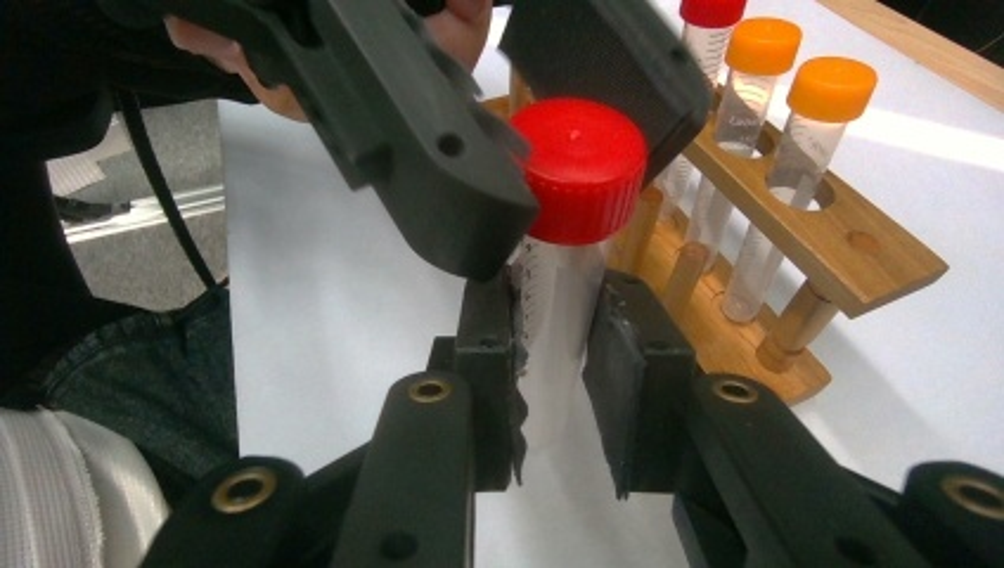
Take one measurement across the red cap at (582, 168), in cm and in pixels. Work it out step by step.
Actual span ≈ 1.3 cm
Opposite edges: (527, 177), (645, 159)
Apparent span = √((645 − 527)² + (177 − 159)²) = 119 px
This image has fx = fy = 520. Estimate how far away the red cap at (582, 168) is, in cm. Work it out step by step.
Depth = focal length × actual span ÷ apparent span = 520 × 1.3 ÷ 119 = 5.7 cm
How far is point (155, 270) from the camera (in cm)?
107.4
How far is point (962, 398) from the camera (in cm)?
22.0
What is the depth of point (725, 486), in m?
0.059
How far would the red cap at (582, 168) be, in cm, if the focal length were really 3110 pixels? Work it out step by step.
Depth = focal length × actual span ÷ apparent span = 3110 × 1.3 ÷ 119 = 34.0 cm
